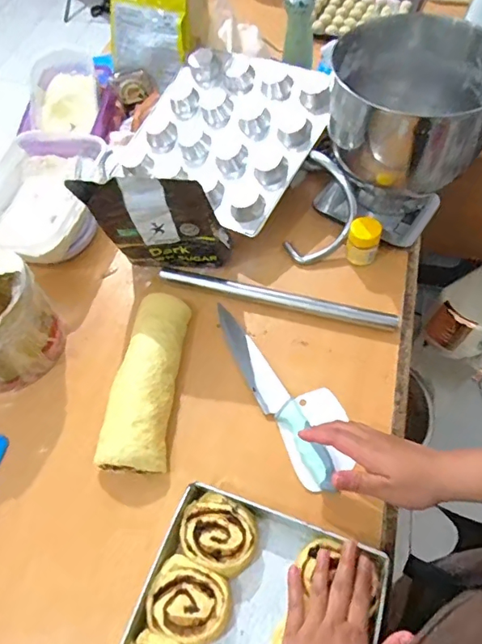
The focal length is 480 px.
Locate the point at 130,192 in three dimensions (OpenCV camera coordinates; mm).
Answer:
(-137, -161, 601)

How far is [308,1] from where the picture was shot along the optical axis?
762 mm

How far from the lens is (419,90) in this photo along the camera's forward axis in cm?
75.0

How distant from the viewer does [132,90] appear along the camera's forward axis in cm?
88.0

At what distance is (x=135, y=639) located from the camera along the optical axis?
1.599 ft

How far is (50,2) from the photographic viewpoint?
7.782 feet

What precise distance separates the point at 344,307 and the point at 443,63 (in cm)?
38.6

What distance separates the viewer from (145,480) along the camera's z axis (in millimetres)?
591

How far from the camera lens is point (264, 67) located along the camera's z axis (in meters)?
0.818

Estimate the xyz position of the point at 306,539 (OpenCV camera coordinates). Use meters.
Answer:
(0.074, 0.245, 0.548)

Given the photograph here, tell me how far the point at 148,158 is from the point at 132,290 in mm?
241

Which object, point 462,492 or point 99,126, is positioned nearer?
point 462,492

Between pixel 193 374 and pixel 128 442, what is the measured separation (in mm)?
139

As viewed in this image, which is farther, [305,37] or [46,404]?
[305,37]

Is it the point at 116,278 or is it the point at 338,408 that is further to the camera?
the point at 116,278

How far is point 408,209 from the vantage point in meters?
0.766

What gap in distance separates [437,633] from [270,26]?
1296 millimetres

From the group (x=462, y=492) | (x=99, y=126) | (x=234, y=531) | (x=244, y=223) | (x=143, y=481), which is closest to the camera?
(x=462, y=492)

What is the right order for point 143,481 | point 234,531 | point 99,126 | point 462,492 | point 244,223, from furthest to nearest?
point 99,126 → point 244,223 → point 143,481 → point 234,531 → point 462,492

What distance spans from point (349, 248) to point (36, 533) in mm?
568

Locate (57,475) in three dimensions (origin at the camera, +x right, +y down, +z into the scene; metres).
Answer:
(-0.227, 0.190, 0.600)

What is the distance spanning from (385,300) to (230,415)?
0.931 ft

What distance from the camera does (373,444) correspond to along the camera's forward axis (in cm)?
48.2
